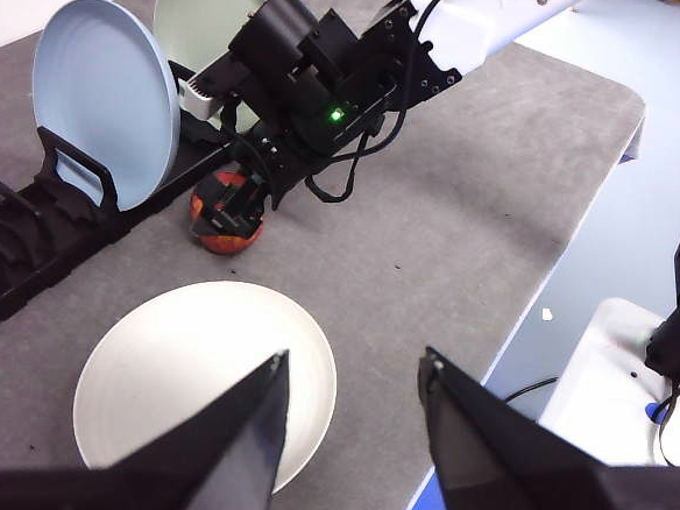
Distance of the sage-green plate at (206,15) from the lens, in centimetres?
roughly 60.9 cm
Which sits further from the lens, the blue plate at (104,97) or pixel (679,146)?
pixel (679,146)
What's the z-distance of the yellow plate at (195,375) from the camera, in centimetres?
roughly 45.2 cm
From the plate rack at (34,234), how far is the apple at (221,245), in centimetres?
roughly 17.6 cm
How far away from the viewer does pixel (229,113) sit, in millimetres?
roughly 491 mm
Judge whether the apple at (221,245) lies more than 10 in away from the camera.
yes
